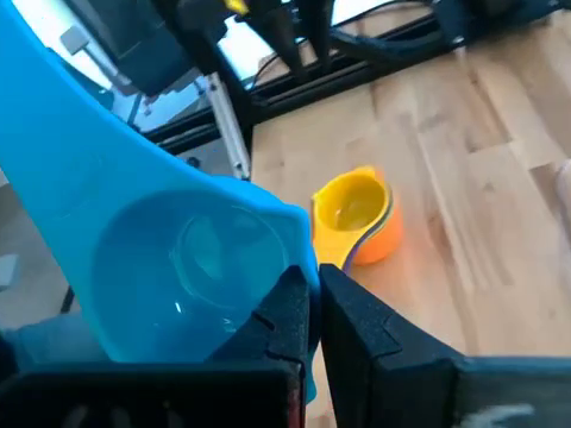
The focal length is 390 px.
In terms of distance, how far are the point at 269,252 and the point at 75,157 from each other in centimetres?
5.6

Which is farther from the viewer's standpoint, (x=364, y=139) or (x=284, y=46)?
(x=364, y=139)

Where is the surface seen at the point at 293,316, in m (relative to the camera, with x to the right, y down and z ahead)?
(0.001, 0.019, 0.073)

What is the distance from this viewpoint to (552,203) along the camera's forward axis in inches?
13.89

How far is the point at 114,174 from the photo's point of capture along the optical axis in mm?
92

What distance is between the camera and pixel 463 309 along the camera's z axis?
1.098 ft

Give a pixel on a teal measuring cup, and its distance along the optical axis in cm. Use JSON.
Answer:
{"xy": [175, 257], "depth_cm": 11.7}

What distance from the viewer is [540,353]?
11.58 inches

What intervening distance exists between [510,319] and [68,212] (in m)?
0.334

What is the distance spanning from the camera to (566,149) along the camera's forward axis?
375 mm

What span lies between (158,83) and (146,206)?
1829 millimetres

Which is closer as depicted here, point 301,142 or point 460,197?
point 460,197

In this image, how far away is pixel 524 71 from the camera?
449mm

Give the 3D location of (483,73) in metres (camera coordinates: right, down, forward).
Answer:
(0.242, -0.172, 0.474)

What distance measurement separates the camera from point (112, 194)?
0.307ft

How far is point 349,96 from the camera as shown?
0.558 meters

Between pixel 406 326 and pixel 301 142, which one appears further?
pixel 301 142

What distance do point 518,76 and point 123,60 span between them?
6.374 feet
